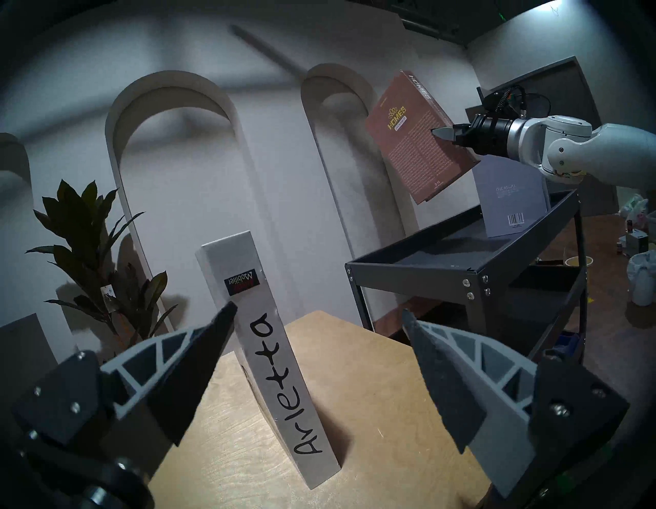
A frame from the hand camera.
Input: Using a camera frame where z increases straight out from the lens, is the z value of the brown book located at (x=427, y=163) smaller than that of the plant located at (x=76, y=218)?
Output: Yes
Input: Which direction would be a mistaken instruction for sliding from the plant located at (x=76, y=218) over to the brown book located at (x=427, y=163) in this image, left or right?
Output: Left
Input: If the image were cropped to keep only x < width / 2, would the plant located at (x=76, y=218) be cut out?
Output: No
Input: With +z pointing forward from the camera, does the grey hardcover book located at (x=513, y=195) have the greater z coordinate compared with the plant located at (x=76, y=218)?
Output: No
